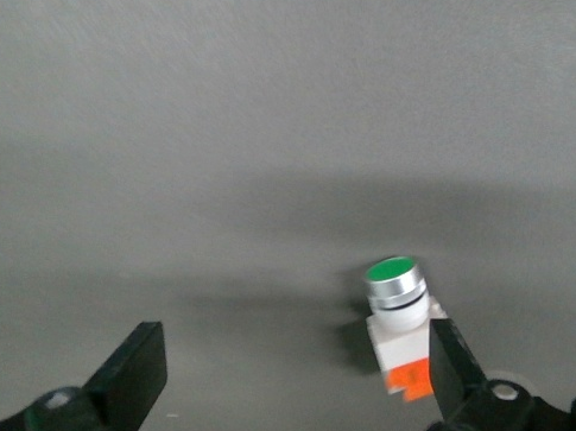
Question: Determine the physical width of the pale grey green-tipped button located at (393, 279). No need to be exact. Answer in a sentence.
Answer: A grasp on the pale grey green-tipped button located at (393, 279) requires a jaw opening of about 0.03 m.

Question: At what distance from the camera does the pale grey green-tipped button located at (393, 279) appear? No need to be exact. Answer in a sentence.
Answer: From the lens, the pale grey green-tipped button located at (393, 279) is about 0.22 m away.

